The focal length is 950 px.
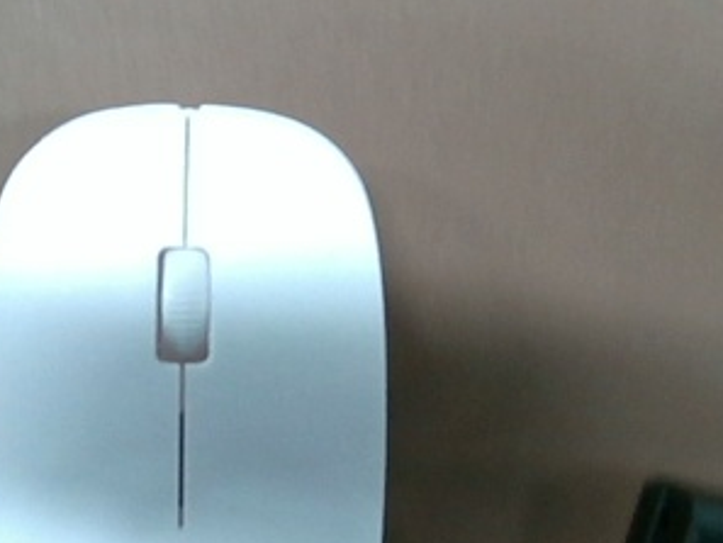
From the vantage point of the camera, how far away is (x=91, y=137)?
0.426 feet

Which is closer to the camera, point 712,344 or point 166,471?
point 166,471

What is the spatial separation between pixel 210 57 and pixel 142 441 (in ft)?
0.208

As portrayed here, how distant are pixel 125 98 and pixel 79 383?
0.050m

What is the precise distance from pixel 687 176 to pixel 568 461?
5.3cm

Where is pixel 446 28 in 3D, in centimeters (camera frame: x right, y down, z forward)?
(1.4, -4.0, 15.8)

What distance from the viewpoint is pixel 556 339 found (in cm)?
16.8

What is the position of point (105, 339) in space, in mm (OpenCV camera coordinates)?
(-35, 9, 127)

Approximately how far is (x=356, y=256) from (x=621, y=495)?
0.074 metres

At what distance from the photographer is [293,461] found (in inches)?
5.20

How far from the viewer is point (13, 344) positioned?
126mm

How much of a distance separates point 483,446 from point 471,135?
5.4 cm

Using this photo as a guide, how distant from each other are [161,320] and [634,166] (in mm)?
86

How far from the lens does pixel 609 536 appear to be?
0.574 ft

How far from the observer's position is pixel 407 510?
6.61 inches

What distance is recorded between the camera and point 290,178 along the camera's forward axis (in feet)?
0.439

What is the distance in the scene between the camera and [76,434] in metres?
0.127

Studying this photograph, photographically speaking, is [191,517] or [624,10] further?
[624,10]

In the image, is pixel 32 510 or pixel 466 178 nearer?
pixel 32 510

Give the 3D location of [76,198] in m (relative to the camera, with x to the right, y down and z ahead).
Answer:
(-0.040, -0.010, 0.128)

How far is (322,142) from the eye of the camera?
5.41 inches
